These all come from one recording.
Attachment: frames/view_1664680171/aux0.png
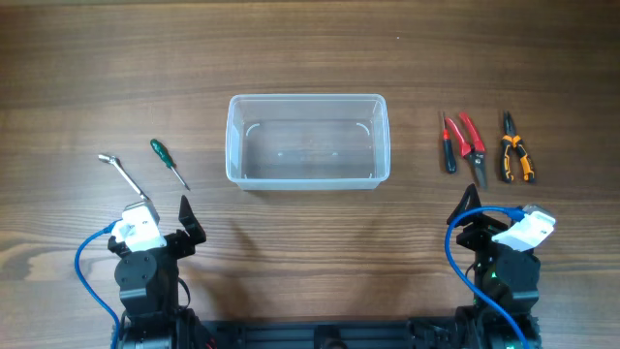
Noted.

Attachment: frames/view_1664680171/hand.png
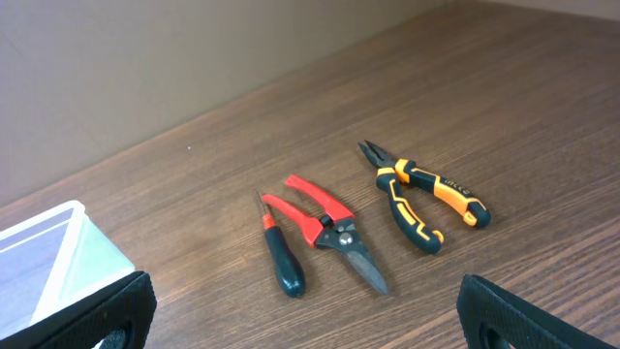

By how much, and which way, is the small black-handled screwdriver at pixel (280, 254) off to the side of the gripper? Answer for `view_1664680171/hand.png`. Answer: left by 2.4 centimeters
